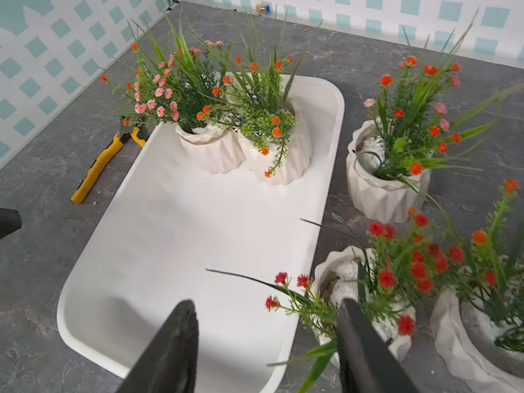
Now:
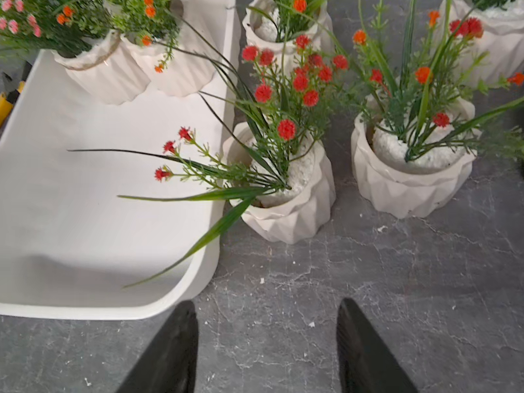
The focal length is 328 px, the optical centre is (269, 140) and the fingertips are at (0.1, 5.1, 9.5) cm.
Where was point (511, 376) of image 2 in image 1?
out of view
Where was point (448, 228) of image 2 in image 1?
out of view
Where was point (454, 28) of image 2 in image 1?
out of view
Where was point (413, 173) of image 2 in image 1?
[506, 371]
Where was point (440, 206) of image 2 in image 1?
out of view
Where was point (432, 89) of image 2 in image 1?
out of view
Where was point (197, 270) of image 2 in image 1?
[274, 391]
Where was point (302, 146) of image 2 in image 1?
[397, 303]
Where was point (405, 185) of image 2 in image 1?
[494, 378]
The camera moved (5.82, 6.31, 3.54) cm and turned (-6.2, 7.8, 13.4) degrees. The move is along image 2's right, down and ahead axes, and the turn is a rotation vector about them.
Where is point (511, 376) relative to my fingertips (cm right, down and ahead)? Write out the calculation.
Same point in image 1: out of view, so can't triangulate
Depth ≈ 22.6 cm
Right of the camera ≈ 16.7 cm
Down from the camera ≈ 15.2 cm
Offset = (right, down, depth) − fingertips = (16.7, 15.2, 22.6) − (0.1, 5.1, 9.5) = (16.6, 10.1, 13.1) cm
Would closing now pinch that exact spot? no
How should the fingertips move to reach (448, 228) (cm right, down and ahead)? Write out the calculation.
Same point in image 1: out of view, so can't triangulate
Depth ≈ 27.7 cm
Right of the camera ≈ 15.2 cm
Down from the camera ≈ 6.9 cm
Offset = (right, down, depth) − fingertips = (15.2, 6.9, 27.7) − (0.1, 5.1, 9.5) = (15.1, 1.8, 18.2) cm
Would closing now pinch that exact spot? no
